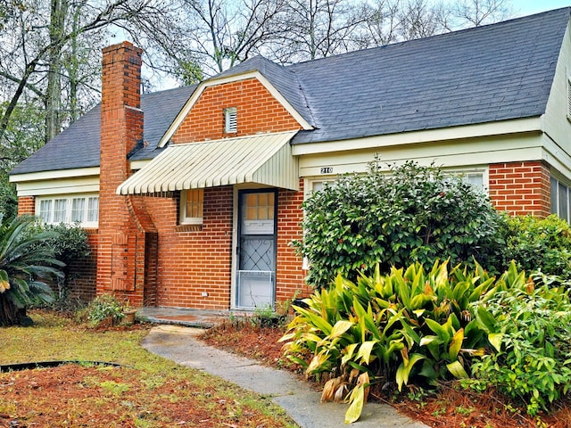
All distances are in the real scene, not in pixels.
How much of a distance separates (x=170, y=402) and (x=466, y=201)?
13.6 ft

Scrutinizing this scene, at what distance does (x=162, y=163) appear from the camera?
1080cm

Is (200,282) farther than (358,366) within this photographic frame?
Yes

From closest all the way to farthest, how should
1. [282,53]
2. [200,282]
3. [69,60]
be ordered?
[200,282] → [69,60] → [282,53]

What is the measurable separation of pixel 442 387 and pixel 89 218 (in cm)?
1068

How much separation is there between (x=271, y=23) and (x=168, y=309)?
1742 cm

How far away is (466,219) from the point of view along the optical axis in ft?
21.9

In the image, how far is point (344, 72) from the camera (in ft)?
39.9

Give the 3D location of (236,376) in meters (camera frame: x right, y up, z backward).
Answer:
(-0.53, -1.78, -5.97)

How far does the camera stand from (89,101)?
23.3m

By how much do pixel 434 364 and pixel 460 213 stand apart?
2292mm

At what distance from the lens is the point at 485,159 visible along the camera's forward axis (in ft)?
27.5

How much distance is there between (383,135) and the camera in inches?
356

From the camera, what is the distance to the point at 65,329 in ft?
30.7

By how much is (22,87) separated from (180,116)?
12.2 metres

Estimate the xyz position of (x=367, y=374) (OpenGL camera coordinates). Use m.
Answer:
(0.73, -1.43, -4.87)

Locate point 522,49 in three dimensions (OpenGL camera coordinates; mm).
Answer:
(4282, 2976, -9898)

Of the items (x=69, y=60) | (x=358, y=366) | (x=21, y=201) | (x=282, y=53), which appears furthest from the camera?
(x=282, y=53)

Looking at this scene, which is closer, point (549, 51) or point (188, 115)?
point (549, 51)

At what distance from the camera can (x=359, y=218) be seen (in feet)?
22.4

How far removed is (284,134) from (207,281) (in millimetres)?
3336

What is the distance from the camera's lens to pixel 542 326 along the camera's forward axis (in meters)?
4.30

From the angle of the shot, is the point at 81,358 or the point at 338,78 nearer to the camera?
the point at 81,358
